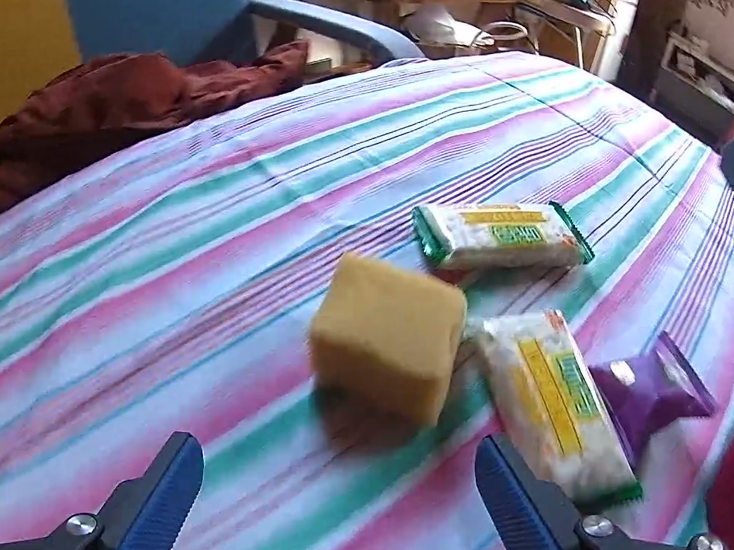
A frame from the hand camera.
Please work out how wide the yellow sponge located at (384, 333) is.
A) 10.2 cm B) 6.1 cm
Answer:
B) 6.1 cm
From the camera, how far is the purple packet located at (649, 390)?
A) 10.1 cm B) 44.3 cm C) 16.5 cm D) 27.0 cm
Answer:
C) 16.5 cm
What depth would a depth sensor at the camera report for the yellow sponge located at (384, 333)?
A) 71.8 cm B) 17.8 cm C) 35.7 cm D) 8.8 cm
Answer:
B) 17.8 cm
